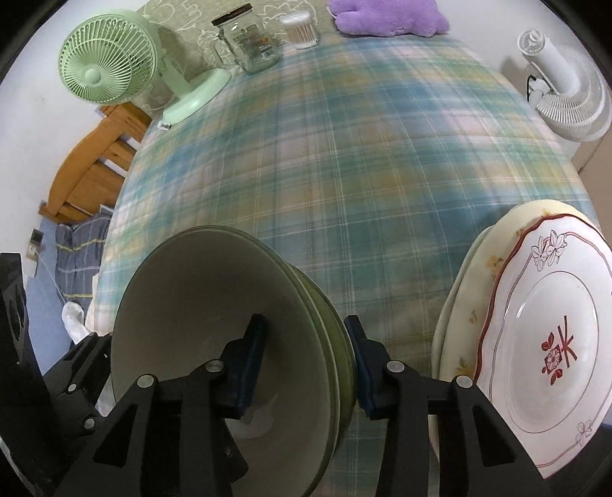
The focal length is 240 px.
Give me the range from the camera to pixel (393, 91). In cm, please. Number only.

20.9

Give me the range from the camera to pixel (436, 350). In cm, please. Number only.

10.3

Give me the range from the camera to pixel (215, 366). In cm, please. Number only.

7.5

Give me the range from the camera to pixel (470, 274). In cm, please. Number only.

10.4

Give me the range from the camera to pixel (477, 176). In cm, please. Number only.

15.3

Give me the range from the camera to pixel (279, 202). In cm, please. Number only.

20.4

